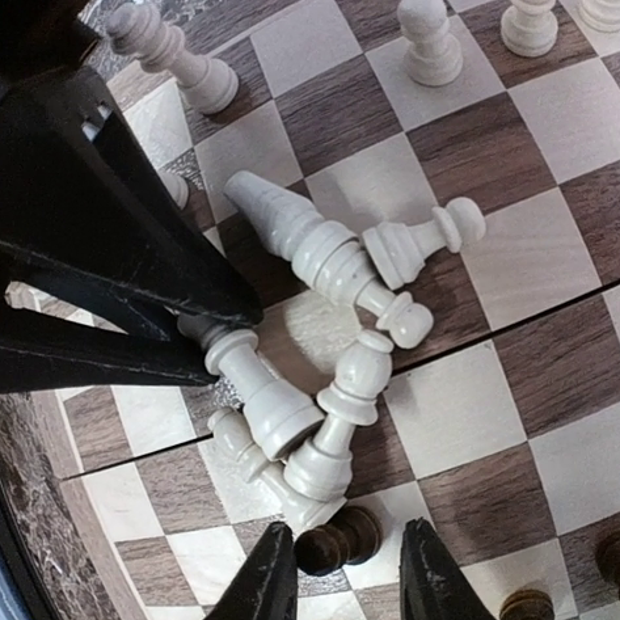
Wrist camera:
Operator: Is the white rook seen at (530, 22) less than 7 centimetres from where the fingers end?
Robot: no
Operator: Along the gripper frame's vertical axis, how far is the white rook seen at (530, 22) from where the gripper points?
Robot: up 11.4 centimetres
